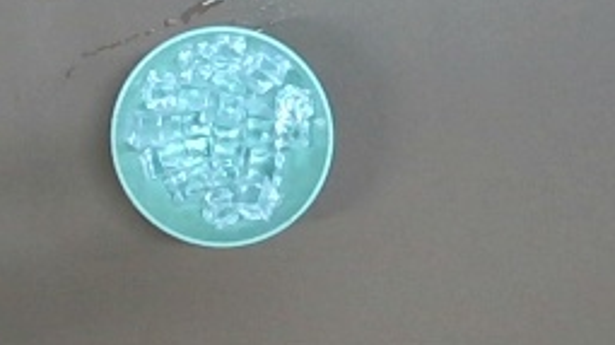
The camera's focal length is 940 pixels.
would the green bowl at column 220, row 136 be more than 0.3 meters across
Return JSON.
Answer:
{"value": false}
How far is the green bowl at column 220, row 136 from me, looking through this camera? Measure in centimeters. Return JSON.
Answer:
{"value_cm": 58.9}
